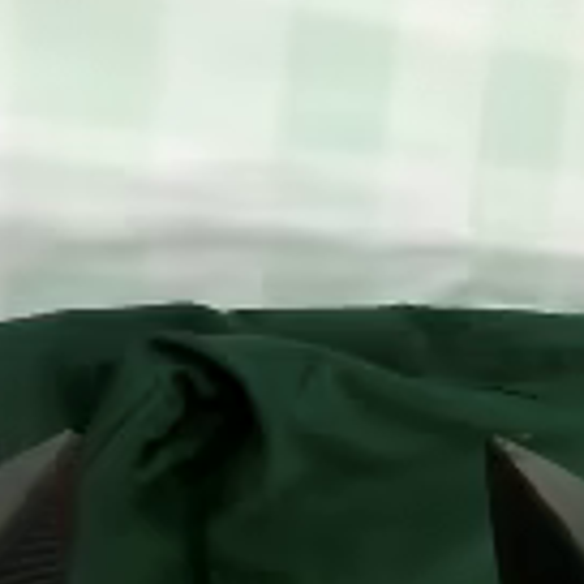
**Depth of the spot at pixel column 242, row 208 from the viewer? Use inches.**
11.5 inches or so.

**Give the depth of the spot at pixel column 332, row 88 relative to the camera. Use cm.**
About 30.1 centimeters.

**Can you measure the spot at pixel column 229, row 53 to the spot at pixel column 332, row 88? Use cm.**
About 3.5 centimeters, straight-line.

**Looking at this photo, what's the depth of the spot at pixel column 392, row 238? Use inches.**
Depth: 12.7 inches.

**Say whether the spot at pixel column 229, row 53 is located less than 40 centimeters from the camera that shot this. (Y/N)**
Y

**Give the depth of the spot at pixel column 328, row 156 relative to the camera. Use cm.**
30.4 centimeters from the camera.

